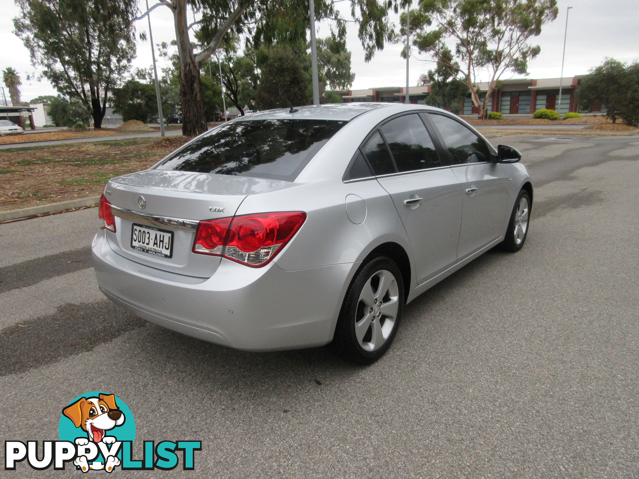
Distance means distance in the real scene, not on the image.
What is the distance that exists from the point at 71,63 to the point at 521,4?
37242 mm

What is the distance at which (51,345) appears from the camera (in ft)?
10.8

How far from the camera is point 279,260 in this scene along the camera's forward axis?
93.9 inches

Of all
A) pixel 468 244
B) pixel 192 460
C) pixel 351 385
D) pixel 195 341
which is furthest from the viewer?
pixel 468 244

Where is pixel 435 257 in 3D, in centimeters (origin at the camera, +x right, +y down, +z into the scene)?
(86, 13, 358)

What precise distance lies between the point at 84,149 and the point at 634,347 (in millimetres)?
18685

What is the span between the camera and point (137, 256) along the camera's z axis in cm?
283

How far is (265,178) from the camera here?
277 centimetres

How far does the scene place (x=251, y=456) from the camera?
2.24m

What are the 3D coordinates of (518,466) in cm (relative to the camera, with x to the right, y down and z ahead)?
(89, 102, 215)

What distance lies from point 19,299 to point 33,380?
1.59 meters

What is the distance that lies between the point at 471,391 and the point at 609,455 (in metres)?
0.71

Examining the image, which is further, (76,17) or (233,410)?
(76,17)

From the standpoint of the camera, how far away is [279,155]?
3.00m

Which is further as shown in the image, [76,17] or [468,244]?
[76,17]

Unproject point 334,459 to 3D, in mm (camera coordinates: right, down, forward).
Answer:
(71, 1013, 2215)

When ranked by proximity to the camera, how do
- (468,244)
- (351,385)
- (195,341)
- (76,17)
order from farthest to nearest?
(76,17)
(468,244)
(195,341)
(351,385)

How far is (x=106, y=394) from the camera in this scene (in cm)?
274

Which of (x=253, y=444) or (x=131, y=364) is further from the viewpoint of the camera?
(x=131, y=364)

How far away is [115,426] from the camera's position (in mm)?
2492

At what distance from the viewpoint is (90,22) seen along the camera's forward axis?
742 inches

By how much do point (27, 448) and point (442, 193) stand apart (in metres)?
2.96

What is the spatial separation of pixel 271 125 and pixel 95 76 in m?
42.4
